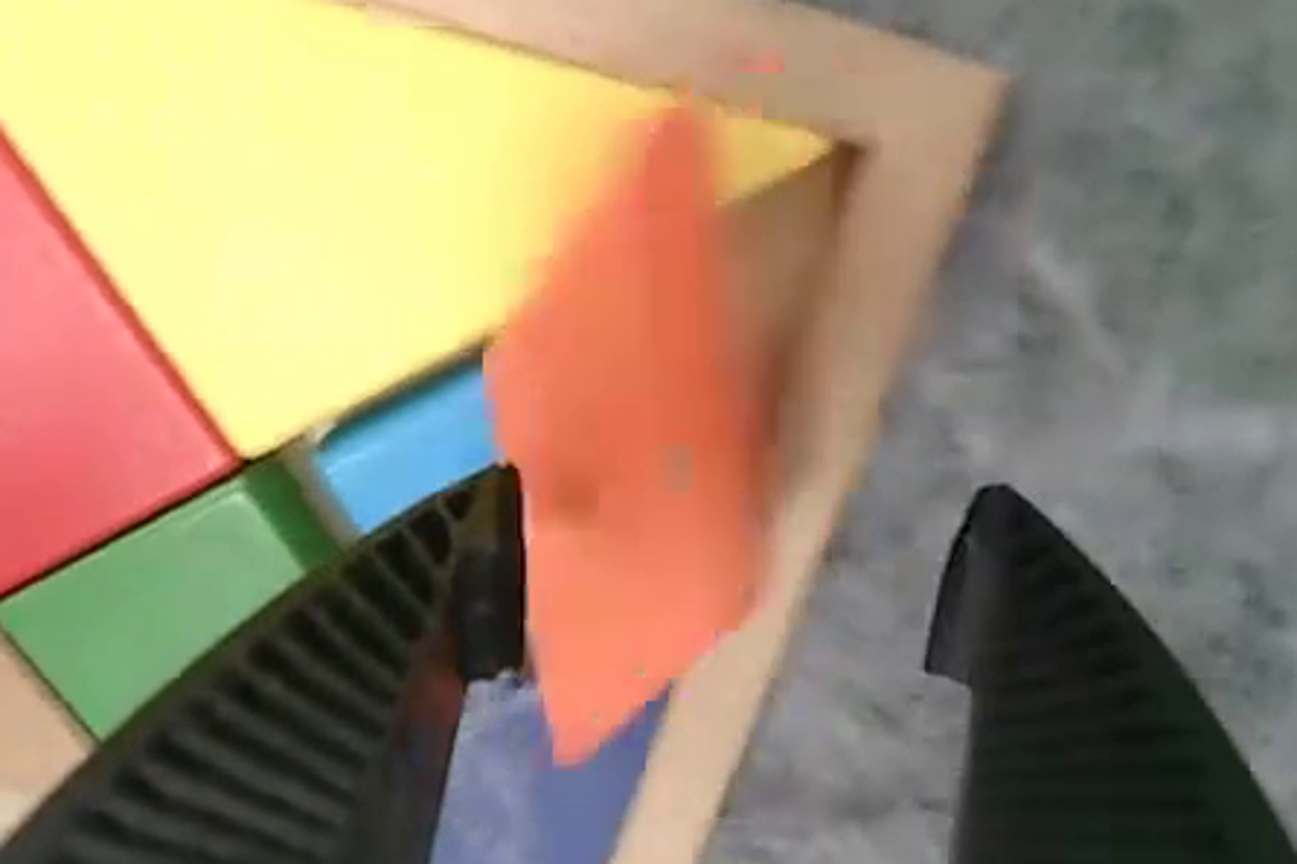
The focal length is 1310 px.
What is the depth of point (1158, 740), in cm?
9.2
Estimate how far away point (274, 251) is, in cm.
13.1
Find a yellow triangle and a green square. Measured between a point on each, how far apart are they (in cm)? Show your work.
Yellow triangle: pixel (318, 187), depth ~ 12.9 cm
Green square: pixel (111, 626), depth ~ 14.5 cm
Offset in the image plane ~ 5.4 cm
Depth offset = 14.5 - 12.9 = 1.6 cm
Total distance = sqrt(offset in the image plane**2 + depth offset**2) = sqrt(5.4**2 + 1.6**2) = 5.6 cm
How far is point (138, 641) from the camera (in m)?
0.145
